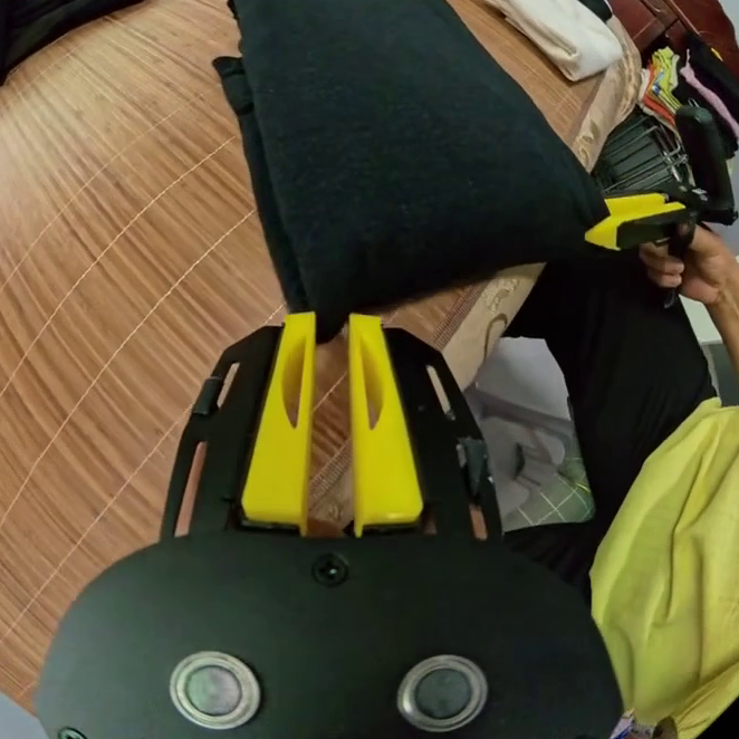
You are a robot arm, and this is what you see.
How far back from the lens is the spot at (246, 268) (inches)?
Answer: Close to 9.0 in.
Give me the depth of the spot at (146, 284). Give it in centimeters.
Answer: 20.5 cm or so.
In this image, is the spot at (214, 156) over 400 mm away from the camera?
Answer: No
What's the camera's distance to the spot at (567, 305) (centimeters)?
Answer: I'd estimate 44.5 cm.
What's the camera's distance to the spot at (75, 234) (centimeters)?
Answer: 18.0 cm from the camera.
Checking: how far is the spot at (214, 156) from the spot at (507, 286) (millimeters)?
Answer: My estimate is 319 mm.
